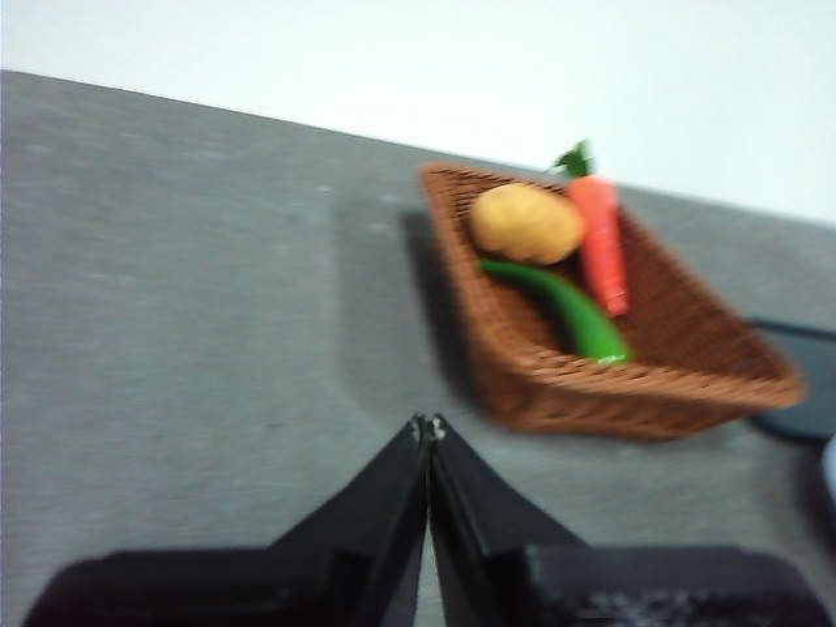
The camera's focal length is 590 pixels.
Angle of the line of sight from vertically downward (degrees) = 59
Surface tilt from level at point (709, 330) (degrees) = 63
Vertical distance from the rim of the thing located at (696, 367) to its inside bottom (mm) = 55
